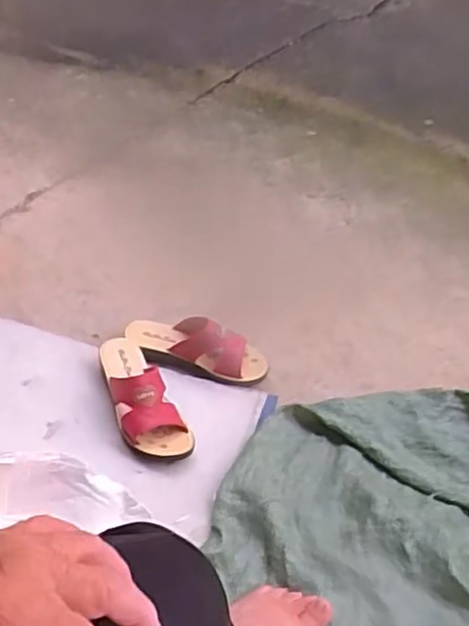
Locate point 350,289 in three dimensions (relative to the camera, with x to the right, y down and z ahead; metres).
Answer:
(0.213, -0.043, 1.218)

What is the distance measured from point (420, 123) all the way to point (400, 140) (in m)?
0.094

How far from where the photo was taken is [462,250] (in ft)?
4.593

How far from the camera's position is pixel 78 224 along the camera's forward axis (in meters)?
1.317

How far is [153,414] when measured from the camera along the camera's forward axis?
87.5 centimetres

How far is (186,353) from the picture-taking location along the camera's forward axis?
100.4 cm

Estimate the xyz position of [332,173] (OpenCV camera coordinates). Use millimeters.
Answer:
(237, -338, 1622)

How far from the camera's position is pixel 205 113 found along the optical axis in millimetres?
1784

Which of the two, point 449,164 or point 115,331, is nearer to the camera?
point 115,331

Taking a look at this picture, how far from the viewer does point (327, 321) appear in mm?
1144

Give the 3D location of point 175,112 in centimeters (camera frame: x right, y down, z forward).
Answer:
(-16.4, -54.7, 180.8)

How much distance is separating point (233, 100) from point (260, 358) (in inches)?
41.94

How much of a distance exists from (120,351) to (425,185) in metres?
0.978

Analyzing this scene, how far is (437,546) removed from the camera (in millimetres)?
807

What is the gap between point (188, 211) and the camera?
1398 millimetres

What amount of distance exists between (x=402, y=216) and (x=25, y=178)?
835mm

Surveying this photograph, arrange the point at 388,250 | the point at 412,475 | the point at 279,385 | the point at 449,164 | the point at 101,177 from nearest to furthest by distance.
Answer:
the point at 412,475 → the point at 279,385 → the point at 388,250 → the point at 101,177 → the point at 449,164

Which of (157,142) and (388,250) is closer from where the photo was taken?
(388,250)

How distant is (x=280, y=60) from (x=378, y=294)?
1.303 meters

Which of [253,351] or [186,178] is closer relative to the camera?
[253,351]

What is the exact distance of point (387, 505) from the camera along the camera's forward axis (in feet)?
2.776

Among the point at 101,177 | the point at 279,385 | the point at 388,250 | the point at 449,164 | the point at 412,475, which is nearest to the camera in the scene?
the point at 412,475

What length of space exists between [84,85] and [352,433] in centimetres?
135.3
